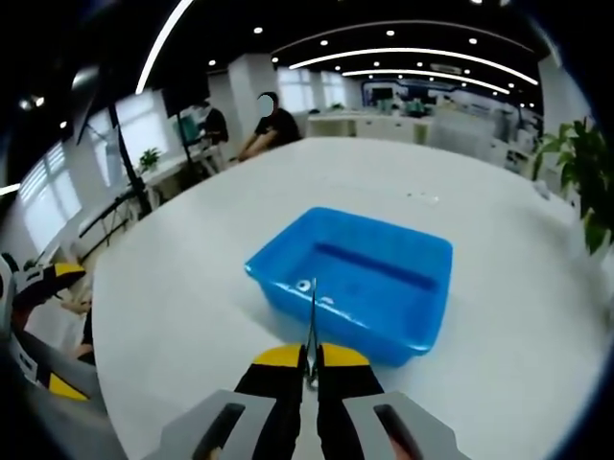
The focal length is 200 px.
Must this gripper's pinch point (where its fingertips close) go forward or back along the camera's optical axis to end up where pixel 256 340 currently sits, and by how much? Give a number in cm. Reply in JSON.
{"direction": "forward", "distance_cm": 5.4}

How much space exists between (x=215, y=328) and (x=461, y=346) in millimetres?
256

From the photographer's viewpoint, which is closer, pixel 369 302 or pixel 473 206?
pixel 369 302

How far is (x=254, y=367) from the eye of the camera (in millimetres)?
72

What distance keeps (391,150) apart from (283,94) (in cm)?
444.3

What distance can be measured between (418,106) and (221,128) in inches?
166.57

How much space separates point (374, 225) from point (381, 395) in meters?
0.18

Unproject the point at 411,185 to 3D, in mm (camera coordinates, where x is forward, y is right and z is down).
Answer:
(403, 227, -130)

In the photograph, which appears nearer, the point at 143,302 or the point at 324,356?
the point at 324,356

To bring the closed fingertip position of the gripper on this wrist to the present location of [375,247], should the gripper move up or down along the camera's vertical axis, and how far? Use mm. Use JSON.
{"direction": "up", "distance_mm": 56}

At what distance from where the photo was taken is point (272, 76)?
283.1 centimetres

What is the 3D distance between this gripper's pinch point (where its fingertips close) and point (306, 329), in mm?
63

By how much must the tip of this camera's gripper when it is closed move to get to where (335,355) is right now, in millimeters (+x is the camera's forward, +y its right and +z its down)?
(-38, 8, -7)

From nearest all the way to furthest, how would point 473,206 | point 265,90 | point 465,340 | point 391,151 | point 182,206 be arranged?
point 465,340 < point 473,206 < point 182,206 < point 391,151 < point 265,90

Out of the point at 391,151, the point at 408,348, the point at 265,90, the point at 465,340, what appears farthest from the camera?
the point at 265,90

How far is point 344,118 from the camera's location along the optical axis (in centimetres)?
246.9

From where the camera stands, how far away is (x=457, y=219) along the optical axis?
285mm

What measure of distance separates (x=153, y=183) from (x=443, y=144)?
2.43 meters

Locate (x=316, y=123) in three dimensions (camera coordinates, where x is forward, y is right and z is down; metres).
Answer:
(2.796, 0.094, -1.890)

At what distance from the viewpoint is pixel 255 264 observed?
194 millimetres

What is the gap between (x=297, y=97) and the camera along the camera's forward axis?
3.98m

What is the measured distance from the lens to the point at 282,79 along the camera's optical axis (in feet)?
11.57

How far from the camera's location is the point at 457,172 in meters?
0.46

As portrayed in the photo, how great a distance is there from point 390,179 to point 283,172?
1.012 ft

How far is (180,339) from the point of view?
7.10 inches

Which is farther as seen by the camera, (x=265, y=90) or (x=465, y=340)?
(x=265, y=90)

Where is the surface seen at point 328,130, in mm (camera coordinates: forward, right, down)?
(2981, 305, -1858)
